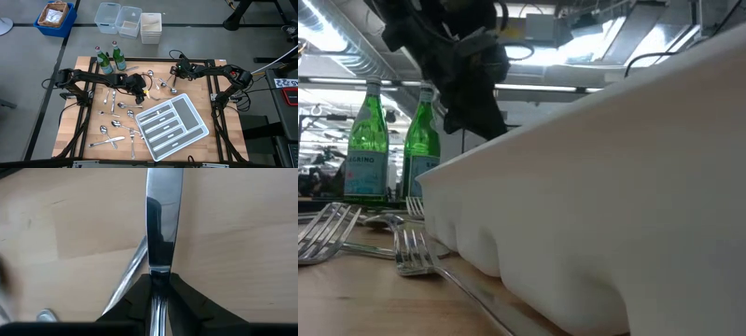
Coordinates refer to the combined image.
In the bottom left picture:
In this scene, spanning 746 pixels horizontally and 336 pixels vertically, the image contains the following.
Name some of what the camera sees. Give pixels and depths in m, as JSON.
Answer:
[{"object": "knife", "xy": [161, 215], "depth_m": 0.097}, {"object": "blade", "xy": [160, 270], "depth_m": 0.101}]

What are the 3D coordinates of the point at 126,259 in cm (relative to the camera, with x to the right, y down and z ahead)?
(-1.8, 0.6, 14.7)

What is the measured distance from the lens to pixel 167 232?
9.9 cm

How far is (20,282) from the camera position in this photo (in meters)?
0.19

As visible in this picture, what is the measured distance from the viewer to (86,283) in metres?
0.16

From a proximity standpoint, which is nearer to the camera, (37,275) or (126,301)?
(126,301)

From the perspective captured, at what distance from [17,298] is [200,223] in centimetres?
20.1

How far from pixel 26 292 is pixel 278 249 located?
8.73 inches

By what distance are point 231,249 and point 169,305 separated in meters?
0.06

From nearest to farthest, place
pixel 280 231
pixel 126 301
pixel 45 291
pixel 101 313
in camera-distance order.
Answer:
1. pixel 126 301
2. pixel 280 231
3. pixel 101 313
4. pixel 45 291

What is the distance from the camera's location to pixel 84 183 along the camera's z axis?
0.531ft

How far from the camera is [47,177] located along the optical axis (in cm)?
17.8

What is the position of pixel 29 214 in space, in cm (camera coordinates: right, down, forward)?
(-12.2, -3.8, 18.8)

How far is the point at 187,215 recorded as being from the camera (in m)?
0.13

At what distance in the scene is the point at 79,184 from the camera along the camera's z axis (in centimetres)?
16.4

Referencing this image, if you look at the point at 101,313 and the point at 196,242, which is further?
the point at 101,313

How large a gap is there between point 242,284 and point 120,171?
12.0 centimetres

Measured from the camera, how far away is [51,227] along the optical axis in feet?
0.58
